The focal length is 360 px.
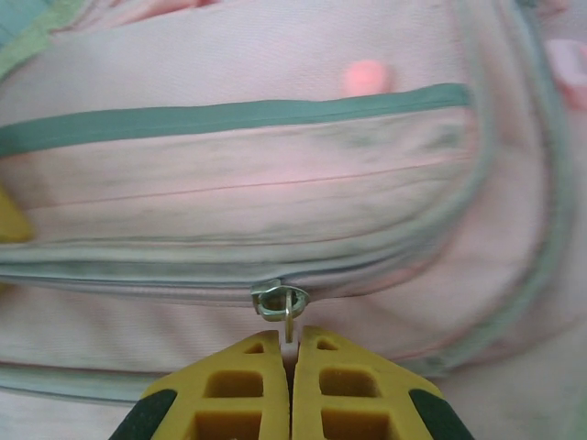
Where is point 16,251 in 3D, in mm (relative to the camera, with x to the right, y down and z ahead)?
(-84, 10, 109)

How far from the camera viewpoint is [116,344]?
113 millimetres

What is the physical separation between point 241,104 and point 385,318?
0.098m

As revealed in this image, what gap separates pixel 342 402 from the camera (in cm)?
6.0

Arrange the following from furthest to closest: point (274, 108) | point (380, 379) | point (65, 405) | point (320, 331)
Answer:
1. point (274, 108)
2. point (65, 405)
3. point (320, 331)
4. point (380, 379)

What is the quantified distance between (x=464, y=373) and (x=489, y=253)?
0.118 feet

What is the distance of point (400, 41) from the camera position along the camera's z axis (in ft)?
0.493

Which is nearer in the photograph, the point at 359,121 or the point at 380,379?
the point at 380,379

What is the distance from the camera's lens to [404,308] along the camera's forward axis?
0.342ft

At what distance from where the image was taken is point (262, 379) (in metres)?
0.069

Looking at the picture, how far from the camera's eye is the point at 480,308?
0.335ft

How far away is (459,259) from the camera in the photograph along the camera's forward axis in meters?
0.108

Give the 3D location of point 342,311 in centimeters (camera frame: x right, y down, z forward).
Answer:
(1.5, 2.8, 10.8)

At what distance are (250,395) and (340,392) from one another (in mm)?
18

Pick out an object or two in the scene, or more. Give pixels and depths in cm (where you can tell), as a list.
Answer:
- metal zipper slider [280, 300]: 9.4 cm
- bag [275, 183]

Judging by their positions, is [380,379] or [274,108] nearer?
[380,379]

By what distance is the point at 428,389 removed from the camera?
0.210 feet
